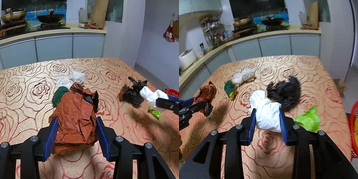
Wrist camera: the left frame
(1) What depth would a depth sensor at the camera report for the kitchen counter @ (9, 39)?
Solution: 23.8 inches
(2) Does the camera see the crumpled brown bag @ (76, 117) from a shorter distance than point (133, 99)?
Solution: Yes
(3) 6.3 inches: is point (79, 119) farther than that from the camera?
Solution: No
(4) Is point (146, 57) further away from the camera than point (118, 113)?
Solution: Yes
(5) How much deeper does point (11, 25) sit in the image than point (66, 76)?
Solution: 11.0 inches
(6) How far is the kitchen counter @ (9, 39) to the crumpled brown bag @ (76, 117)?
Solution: 37.7 inches
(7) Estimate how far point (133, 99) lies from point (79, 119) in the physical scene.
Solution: 8.1 inches
